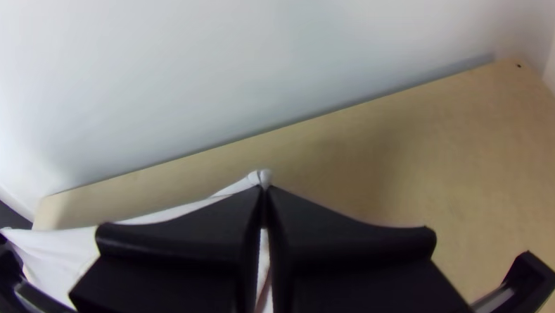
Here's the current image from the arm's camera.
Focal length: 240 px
pixel 442,66 camera range	260 mm.
pixel 442,66–pixel 265,52 distance	243 mm.
distance camera to pixel 148,290	33 mm.
